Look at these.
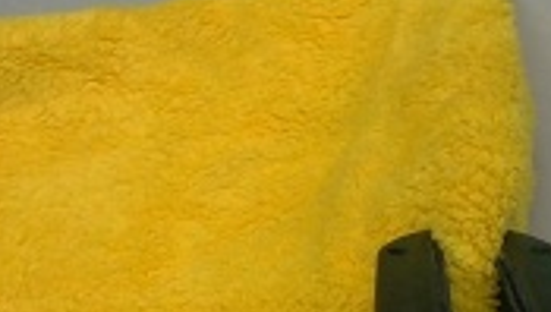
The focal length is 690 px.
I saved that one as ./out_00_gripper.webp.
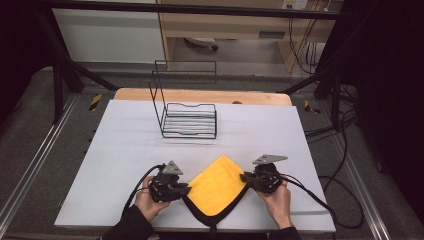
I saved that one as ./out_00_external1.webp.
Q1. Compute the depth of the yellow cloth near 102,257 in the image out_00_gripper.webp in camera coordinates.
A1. about 0.159 m

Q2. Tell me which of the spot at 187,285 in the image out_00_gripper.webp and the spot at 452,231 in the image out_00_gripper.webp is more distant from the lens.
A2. the spot at 187,285 in the image out_00_gripper.webp

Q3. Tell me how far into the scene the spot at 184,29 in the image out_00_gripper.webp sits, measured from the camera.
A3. about 0.188 m

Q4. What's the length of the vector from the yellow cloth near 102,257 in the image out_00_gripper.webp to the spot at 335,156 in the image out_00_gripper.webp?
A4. about 0.056 m

